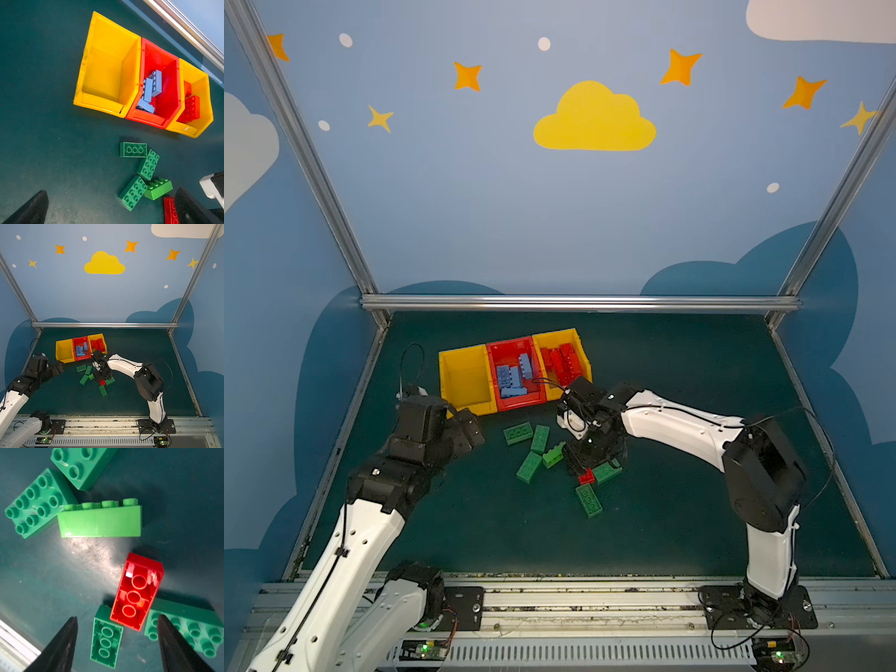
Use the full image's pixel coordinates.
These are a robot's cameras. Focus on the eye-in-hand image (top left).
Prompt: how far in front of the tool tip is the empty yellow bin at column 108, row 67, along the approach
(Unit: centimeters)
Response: 29.7 centimeters

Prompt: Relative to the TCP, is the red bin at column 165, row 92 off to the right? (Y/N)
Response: Y

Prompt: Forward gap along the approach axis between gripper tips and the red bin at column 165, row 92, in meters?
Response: 0.278 meters

